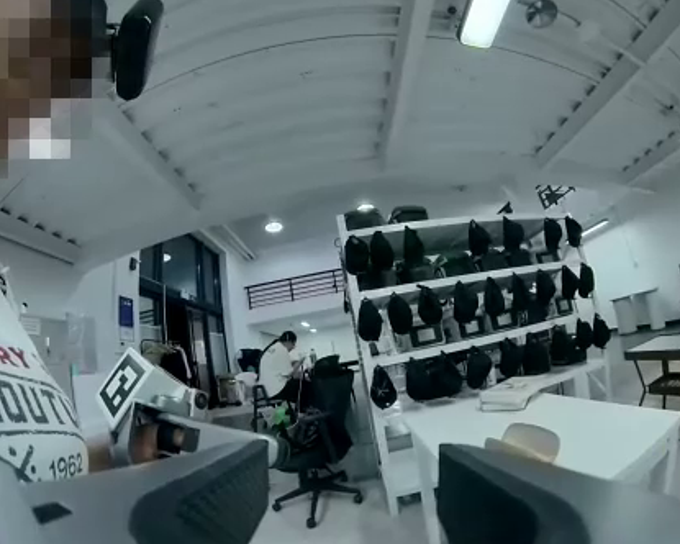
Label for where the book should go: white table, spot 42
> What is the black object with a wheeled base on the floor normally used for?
Sitting on
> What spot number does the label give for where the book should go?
The label gives spot 42.
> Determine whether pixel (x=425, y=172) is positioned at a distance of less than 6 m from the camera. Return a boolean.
true
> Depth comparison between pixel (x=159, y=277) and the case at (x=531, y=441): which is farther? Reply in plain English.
In this photo, of pixel (x=159, y=277) and the case at (x=531, y=441), the more distant one is pixel (x=159, y=277).
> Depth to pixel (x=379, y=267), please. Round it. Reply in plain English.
In camera coordinates, pixel (x=379, y=267) has a depth of 1.6 m.
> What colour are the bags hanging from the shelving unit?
The hanging bags are black.
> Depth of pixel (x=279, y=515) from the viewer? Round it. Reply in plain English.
From the lens, pixel (x=279, y=515) is about 1.2 m away.
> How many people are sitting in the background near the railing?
There is one person sitting there.
